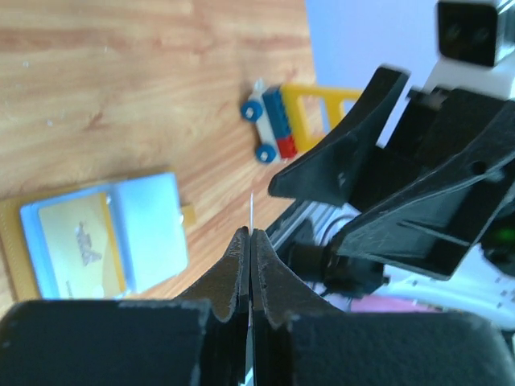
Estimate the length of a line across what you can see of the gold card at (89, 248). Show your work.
Real span ~ 5.0 cm
Edge pixels: (49, 257), (115, 243)
Span in pixels = sqrt((115 - 49)**2 + (257 - 243)**2) = 67 px
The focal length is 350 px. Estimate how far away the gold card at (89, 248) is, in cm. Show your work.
Distance from the camera = focal length * real span / span in pixels = 350 * 5.0 / 67 = 26.1 cm
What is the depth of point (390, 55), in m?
0.643
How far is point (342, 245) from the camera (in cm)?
16.4
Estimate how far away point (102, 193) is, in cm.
27.3
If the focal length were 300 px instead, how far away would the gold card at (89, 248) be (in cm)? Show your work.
Distance from the camera = focal length * real span / span in pixels = 300 * 5.0 / 67 = 22.4 cm
